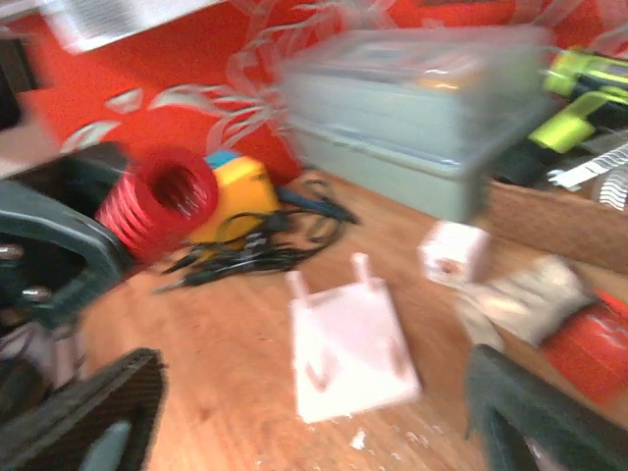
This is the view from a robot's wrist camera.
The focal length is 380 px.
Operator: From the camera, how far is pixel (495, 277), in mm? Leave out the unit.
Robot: 455
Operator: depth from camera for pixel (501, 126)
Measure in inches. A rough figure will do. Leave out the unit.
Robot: 19
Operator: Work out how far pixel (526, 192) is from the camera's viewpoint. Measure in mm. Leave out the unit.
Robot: 431
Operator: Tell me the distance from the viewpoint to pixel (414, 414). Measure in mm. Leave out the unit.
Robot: 356
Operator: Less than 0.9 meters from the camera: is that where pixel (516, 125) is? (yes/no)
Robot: Yes
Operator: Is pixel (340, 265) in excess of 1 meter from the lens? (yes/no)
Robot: No
